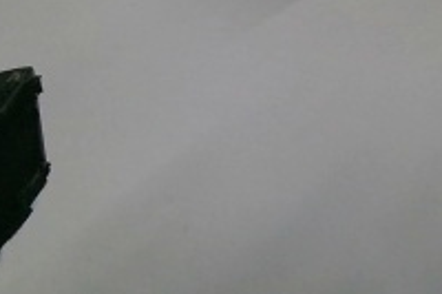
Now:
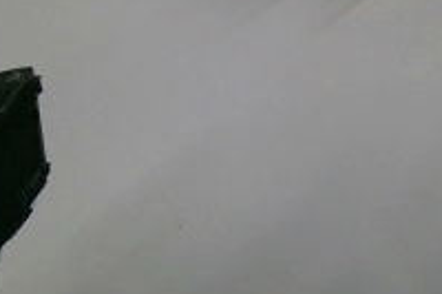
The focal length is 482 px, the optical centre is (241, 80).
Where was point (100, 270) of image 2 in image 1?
[103, 271]
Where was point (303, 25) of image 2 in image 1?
[307, 29]
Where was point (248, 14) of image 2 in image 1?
[252, 18]
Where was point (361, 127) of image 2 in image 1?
[364, 130]
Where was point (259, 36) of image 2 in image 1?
[263, 40]
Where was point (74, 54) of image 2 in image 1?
[79, 56]
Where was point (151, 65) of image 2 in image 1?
[155, 68]
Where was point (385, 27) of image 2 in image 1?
[388, 32]
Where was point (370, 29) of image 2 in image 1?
[373, 34]
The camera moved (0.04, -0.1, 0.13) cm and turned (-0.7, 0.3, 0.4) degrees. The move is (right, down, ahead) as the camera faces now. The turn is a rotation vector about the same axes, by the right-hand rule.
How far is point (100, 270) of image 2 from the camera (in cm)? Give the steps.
In image 1: (103, 271)
Lens distortion: small
Corrected for the turn = (103, 271) rotated by (0.7, -0.3, -0.4) degrees = (102, 265)
Shift in y = 265 − 270 = -5 px, too small to triangulate
Depth by eye ≈ 15.8 cm
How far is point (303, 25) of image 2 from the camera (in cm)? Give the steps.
In image 1: (307, 29)
Lens distortion: small
Corrected for the turn = (307, 29) rotated by (0.7, -0.3, -0.4) degrees = (304, 23)
Shift in y = 23 − 25 = -2 px, too small to triangulate
Depth by eye ≈ 22.9 cm
